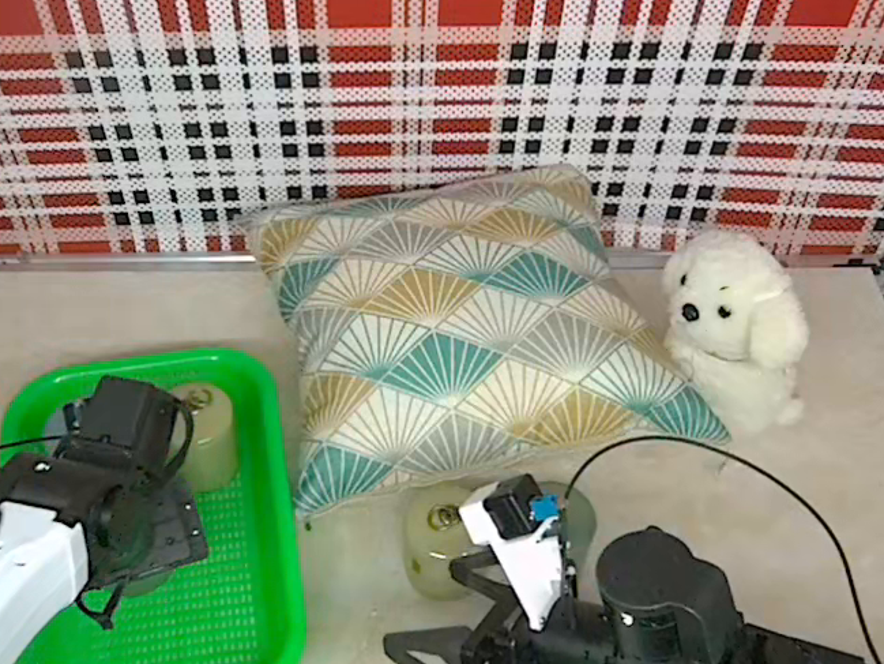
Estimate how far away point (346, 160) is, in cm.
118.8
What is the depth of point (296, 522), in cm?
91.5
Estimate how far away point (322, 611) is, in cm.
93.7
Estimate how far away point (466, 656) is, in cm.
61.9
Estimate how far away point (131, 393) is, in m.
0.678
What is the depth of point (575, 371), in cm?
94.5
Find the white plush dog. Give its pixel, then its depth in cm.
(736, 318), 93.7 cm
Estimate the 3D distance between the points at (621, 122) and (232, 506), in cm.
61.7
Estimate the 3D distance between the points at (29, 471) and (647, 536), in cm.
37.6
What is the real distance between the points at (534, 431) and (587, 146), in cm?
40.8
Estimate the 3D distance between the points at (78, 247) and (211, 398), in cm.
41.7
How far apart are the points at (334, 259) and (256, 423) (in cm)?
18.5
